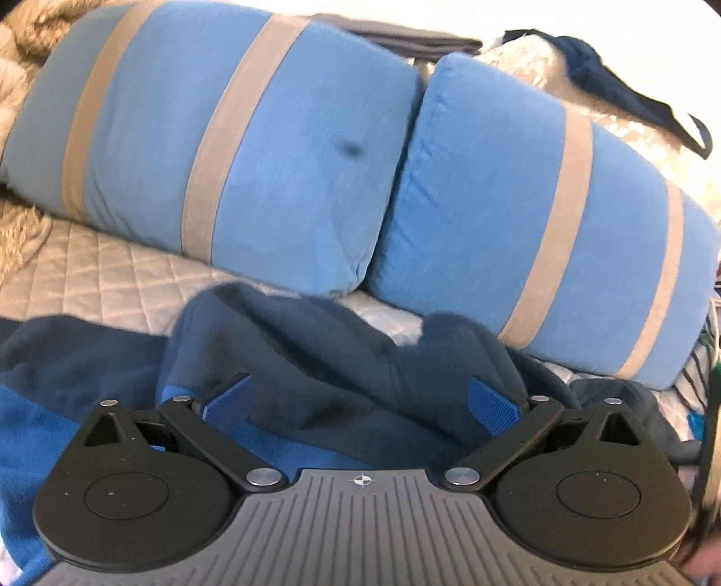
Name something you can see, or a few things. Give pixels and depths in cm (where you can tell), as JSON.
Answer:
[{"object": "fleece jacket", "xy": [316, 361]}, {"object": "dark garment", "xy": [631, 95]}, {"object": "quilted bed cover", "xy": [104, 280], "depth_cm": 28.6}]

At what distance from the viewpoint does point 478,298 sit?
37.5 cm

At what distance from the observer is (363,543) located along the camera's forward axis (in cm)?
4.3

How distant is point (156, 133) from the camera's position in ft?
0.938

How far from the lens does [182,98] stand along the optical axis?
0.913 ft

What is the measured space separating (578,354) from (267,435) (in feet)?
1.386

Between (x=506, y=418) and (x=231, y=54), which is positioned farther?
(x=231, y=54)

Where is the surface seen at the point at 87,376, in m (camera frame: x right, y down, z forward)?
(-0.224, 0.061, 0.194)

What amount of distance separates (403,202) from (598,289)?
28.2 centimetres

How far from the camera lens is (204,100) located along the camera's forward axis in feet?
0.933

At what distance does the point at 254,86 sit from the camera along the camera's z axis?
291 mm

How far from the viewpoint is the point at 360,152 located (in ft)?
1.097

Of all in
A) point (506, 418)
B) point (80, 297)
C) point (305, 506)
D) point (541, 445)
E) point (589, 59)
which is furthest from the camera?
point (589, 59)

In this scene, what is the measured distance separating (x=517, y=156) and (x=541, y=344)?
0.241m

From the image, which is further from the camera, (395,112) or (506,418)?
(395,112)

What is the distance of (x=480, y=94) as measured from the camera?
324 mm

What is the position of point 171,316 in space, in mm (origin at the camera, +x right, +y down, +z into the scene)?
(-186, 15, 283)

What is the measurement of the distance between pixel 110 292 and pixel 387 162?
33.9 centimetres
